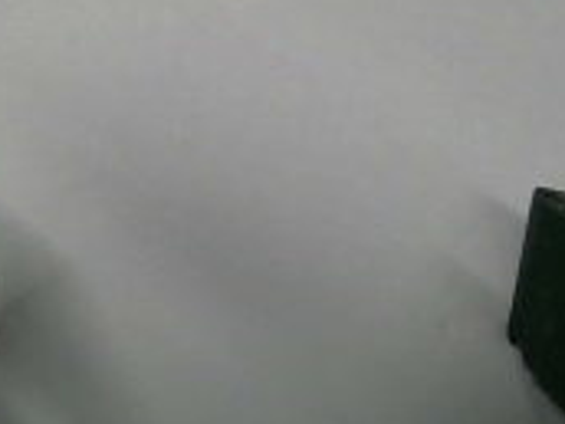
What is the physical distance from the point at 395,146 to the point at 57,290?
0.193 ft

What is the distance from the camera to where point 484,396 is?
0.10 m

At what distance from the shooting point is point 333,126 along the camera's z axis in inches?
4.77

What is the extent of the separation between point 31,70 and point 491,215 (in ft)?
0.26

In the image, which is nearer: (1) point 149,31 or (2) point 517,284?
(2) point 517,284

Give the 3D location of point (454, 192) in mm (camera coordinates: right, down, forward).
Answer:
(27, -3, 118)

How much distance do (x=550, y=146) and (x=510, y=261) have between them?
23 mm

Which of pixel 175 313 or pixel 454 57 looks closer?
pixel 175 313

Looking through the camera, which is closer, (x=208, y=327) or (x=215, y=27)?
(x=208, y=327)

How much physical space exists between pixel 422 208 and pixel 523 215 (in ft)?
0.05

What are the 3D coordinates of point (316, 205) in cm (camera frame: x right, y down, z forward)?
(0.5, -0.1, 11.4)

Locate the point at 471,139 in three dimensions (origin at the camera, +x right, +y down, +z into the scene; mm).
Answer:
(31, -12, 123)

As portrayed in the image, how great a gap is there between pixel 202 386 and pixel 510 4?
0.09 meters

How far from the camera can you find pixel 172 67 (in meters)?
0.12

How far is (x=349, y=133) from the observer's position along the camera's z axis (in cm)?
12.1

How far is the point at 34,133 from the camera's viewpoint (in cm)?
11.4

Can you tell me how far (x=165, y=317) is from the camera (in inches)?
4.06

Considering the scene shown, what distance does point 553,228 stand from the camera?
85mm

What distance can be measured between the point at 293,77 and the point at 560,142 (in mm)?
45

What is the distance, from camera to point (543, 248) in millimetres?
86

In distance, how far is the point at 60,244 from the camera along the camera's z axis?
10.6 cm
